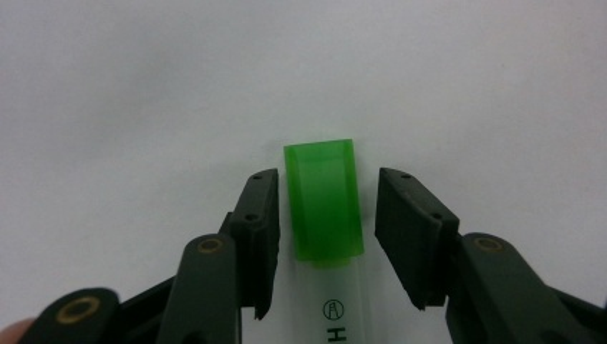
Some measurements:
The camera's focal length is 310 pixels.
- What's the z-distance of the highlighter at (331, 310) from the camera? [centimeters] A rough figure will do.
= 12
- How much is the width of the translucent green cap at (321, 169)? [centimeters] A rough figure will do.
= 2
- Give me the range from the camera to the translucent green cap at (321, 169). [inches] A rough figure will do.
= 4
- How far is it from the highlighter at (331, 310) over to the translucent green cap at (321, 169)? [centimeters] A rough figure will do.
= 5
